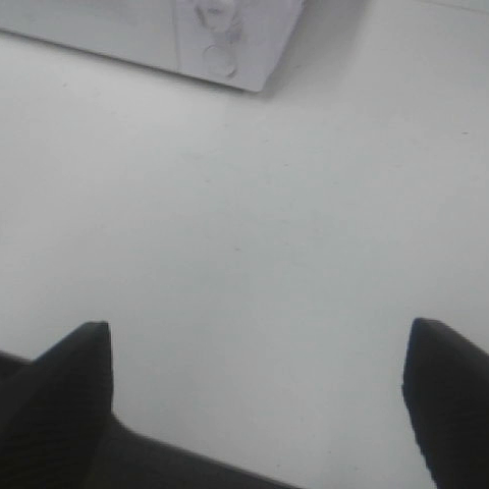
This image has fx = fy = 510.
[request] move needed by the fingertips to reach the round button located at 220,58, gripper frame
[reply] Left: 28 millimetres, up: 45 millimetres, forward: 441 millimetres
